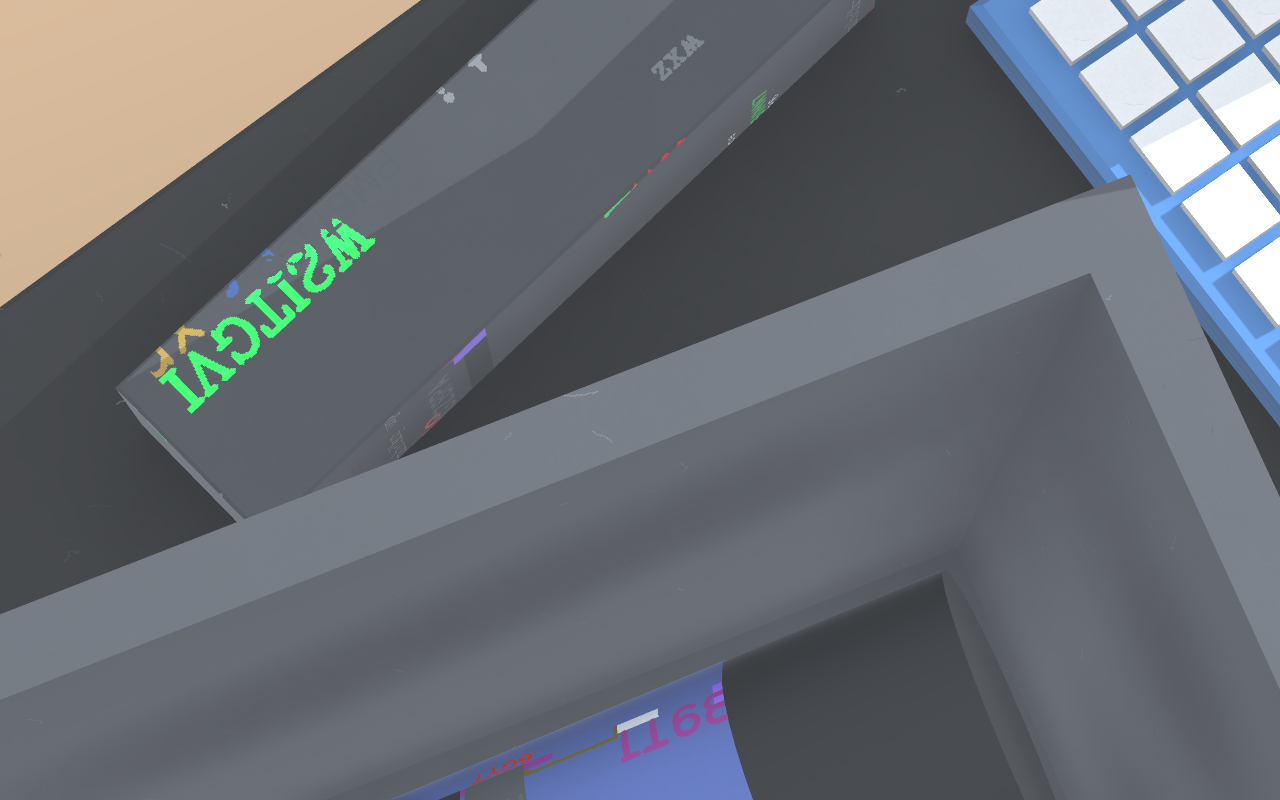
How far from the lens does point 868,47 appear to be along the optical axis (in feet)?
2.308

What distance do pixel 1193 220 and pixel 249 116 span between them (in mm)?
626

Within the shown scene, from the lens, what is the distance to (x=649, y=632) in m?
0.617

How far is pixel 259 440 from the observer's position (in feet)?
2.115

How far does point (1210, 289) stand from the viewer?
674 mm

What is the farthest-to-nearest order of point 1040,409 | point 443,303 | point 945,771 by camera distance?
point 443,303, point 1040,409, point 945,771

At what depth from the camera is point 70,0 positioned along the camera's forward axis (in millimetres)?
1033

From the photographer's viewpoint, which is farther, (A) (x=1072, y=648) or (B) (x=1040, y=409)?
(A) (x=1072, y=648)

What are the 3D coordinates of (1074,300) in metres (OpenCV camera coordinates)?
(0.069, -0.016, 0.475)

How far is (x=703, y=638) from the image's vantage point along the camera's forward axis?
65.2cm

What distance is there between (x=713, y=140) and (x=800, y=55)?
0.028 m

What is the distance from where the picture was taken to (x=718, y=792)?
483 mm

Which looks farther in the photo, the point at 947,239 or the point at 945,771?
the point at 947,239

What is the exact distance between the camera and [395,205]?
657 mm

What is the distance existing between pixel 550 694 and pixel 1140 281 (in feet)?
0.727

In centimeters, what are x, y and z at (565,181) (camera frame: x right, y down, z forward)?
(-1.6, -4.8, 65.8)

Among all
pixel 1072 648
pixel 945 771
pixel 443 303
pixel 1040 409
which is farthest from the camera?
pixel 443 303

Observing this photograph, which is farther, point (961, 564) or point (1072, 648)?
point (961, 564)

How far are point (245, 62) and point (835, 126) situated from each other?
1.725ft

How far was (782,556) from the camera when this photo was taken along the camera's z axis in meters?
0.593

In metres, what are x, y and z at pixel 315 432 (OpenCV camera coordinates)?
(-0.070, 0.007, 0.645)

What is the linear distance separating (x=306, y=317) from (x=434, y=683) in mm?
109

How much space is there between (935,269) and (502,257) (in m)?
0.207
